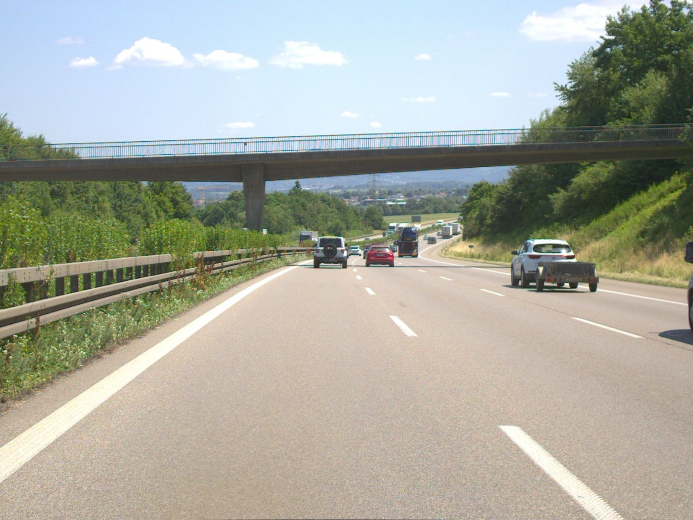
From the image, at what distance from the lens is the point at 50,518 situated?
25.9ft

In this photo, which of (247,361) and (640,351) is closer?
(247,361)

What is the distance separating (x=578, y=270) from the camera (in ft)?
146

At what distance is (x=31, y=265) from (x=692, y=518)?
1143 cm

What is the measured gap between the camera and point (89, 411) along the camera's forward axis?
12.6 meters

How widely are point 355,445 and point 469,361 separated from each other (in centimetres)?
757

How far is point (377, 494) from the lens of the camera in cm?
876

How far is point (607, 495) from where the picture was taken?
8826 millimetres

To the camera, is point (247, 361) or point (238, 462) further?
point (247, 361)

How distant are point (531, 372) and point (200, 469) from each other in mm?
7982

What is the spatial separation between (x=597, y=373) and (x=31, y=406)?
22.4 feet

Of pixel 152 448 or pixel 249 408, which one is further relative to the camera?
pixel 249 408

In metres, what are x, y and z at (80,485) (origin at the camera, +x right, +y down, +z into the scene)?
(-1.61, 1.35, 8.93)

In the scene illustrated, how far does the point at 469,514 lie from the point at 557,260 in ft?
128

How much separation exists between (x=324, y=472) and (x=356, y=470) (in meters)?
0.22

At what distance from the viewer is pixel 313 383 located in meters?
15.2

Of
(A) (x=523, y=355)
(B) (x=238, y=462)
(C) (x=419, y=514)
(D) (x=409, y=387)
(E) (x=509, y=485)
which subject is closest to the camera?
(C) (x=419, y=514)

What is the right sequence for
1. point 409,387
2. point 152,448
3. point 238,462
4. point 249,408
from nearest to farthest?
point 238,462 → point 152,448 → point 249,408 → point 409,387

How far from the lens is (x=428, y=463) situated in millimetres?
9995

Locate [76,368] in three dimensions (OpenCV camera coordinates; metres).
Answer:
(-2.96, 1.19, 16.22)

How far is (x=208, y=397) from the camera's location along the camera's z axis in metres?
13.8

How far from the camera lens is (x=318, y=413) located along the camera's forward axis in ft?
41.7

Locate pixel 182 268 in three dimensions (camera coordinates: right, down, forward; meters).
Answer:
(-3.72, 0.21, 33.65)
